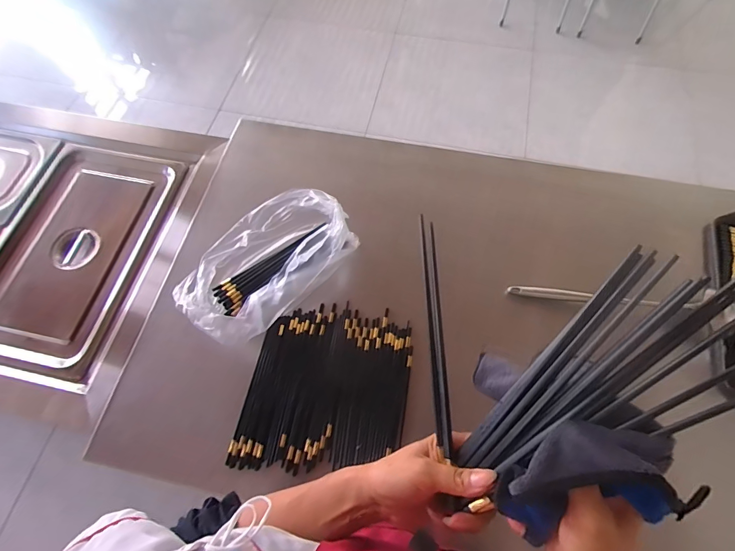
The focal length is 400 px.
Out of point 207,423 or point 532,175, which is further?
point 532,175

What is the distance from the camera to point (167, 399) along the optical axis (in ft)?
2.403

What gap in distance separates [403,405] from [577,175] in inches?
24.95

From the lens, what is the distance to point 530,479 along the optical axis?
27.5 cm

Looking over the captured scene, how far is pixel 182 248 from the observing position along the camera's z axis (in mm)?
835

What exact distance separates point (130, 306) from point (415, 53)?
1599 mm

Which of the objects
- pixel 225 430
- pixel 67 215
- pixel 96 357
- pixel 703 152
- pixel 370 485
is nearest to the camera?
pixel 370 485

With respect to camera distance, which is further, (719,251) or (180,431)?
(719,251)

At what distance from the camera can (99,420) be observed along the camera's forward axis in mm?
711

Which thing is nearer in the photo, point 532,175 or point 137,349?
point 137,349

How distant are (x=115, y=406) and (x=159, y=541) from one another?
505mm

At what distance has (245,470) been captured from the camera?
657mm

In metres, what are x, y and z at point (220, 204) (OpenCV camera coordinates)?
(-0.321, -0.156, 0.866)

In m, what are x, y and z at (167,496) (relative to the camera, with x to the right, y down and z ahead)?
(-0.335, 0.371, 0.663)

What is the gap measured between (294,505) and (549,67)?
2.452 meters

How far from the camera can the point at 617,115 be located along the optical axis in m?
2.054

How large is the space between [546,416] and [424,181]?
0.714m

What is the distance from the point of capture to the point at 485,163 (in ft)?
3.040

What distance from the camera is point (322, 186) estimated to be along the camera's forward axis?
36.05 inches

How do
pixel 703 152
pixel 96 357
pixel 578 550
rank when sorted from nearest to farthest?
pixel 578 550, pixel 96 357, pixel 703 152

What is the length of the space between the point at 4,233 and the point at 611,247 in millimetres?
1371

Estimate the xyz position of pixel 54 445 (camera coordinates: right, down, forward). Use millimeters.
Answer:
(-1038, 564, 1314)

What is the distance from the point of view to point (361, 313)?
765mm
